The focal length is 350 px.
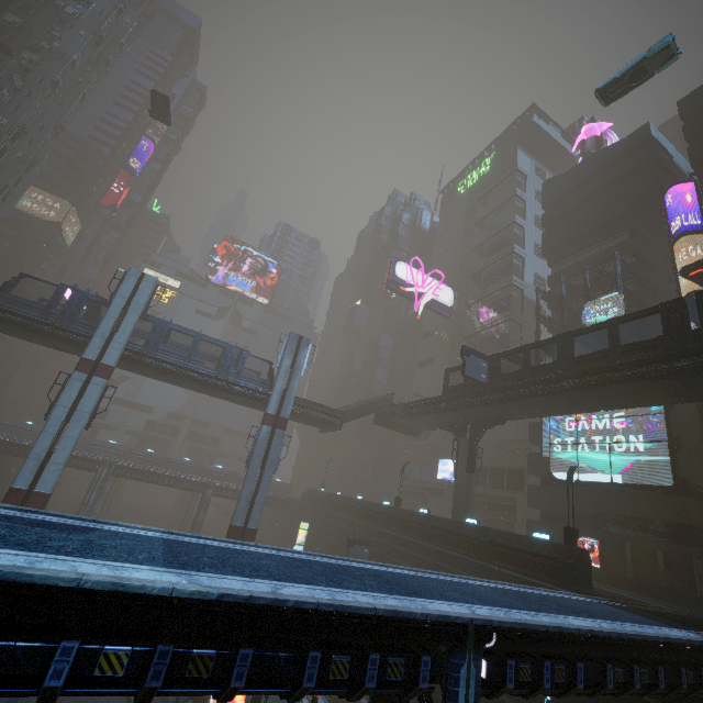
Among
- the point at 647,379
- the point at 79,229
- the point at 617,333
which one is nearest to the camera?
the point at 647,379

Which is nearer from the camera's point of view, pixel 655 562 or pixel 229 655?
pixel 229 655

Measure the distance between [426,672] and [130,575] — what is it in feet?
21.0

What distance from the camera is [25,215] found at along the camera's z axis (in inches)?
2699

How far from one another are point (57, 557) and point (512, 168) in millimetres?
74105

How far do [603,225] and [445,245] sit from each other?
3782 centimetres

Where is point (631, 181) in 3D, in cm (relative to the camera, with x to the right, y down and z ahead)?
(2813, -1708, 3538)

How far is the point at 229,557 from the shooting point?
822 cm

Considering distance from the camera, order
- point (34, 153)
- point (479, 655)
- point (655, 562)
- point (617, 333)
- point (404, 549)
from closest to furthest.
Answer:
point (479, 655) → point (617, 333) → point (655, 562) → point (404, 549) → point (34, 153)

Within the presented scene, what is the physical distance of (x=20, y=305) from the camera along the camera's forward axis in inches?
1009

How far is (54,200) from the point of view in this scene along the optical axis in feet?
236

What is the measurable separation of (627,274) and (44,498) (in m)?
50.1

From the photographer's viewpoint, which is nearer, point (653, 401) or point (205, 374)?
point (653, 401)

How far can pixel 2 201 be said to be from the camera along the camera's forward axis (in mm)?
51438

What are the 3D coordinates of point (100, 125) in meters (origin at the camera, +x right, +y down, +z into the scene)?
(-56.63, -50.93, 79.31)

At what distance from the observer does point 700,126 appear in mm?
31281

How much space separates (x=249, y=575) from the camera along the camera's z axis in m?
7.16

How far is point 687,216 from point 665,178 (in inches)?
249

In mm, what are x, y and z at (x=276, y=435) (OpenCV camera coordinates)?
(-6532, 7295, 30516)

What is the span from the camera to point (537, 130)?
6266 centimetres

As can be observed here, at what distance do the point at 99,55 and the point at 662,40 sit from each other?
266 ft

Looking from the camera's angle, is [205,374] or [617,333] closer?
[617,333]

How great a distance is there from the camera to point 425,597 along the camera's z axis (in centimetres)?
876
